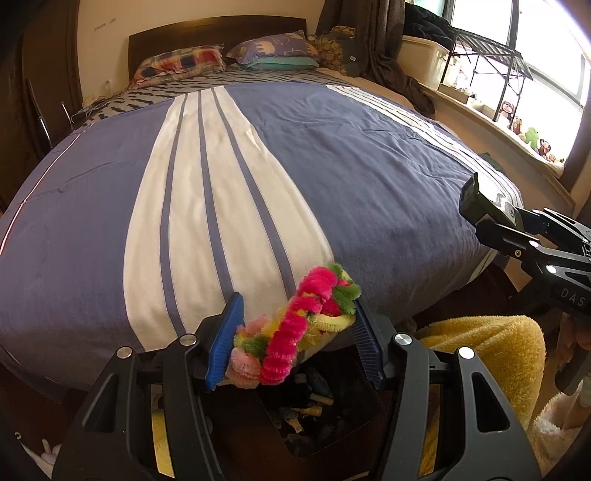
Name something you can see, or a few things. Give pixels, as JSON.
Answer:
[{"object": "yellow fluffy garment", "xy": [487, 351]}]

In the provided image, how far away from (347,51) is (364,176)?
1.571 metres

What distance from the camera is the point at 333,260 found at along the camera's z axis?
20.8cm

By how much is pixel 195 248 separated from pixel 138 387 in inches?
6.13

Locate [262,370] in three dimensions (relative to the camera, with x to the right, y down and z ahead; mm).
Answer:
(-13, 51, 78)

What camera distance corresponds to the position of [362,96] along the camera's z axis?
79.3 centimetres

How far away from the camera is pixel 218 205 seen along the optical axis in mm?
233

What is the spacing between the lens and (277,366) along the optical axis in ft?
0.254

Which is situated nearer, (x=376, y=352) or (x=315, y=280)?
(x=376, y=352)

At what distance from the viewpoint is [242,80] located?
34.43 inches

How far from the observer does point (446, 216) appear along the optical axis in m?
0.268

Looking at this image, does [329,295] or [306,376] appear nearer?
[329,295]

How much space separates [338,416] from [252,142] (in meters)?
0.649

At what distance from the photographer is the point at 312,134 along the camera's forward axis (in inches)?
14.79

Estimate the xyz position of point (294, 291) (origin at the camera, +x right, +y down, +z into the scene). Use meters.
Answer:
(-0.001, 0.044, 0.196)

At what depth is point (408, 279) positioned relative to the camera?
0.785 feet

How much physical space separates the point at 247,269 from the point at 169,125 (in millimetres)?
454

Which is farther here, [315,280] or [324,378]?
[324,378]
